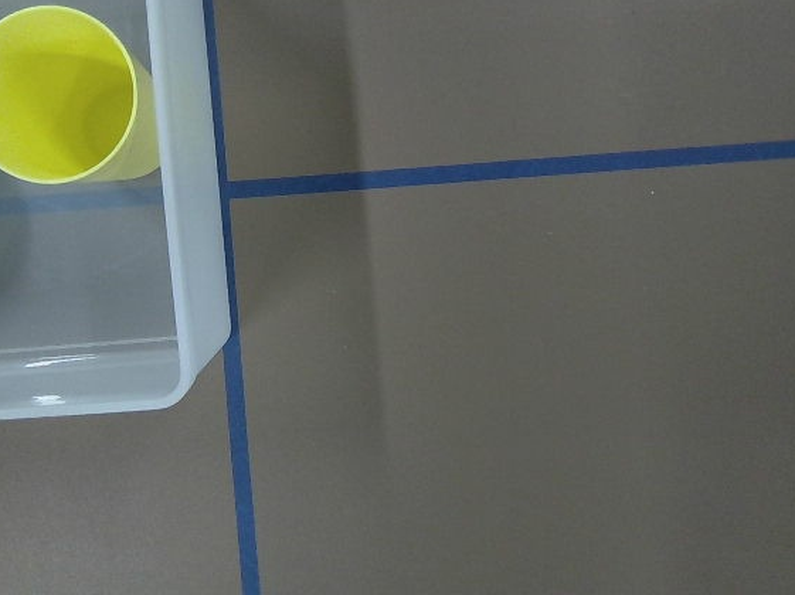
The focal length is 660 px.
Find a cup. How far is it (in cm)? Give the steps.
Pixel: (50, 97)
Edge pixels: (51, 6), (64, 183)
Apparent size = √((64 − 51)² + (183 − 6)²) = 177 px
Real size ≈ 8.1 cm
Depth = focal length × real size / apparent size = 660 × 8.1 / 177 = 30.2 cm
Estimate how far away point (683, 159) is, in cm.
36.6
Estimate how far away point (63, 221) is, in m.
0.366
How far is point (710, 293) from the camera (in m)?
0.367
